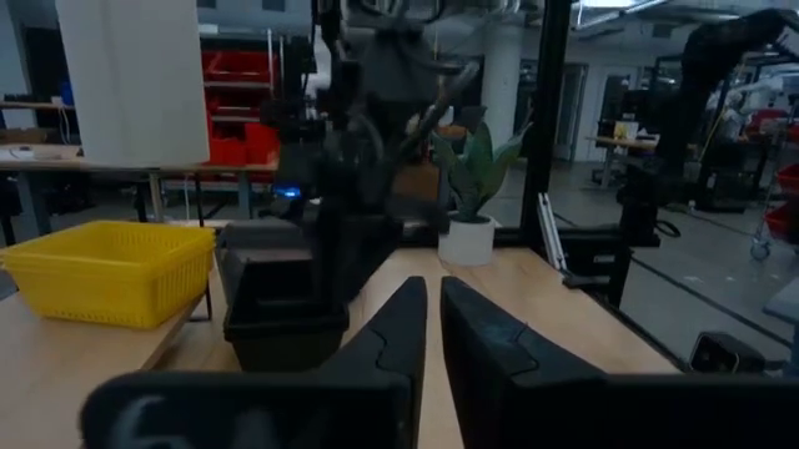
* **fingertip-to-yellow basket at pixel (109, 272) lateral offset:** Left 288 millimetres
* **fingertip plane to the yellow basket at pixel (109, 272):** 243 millimetres
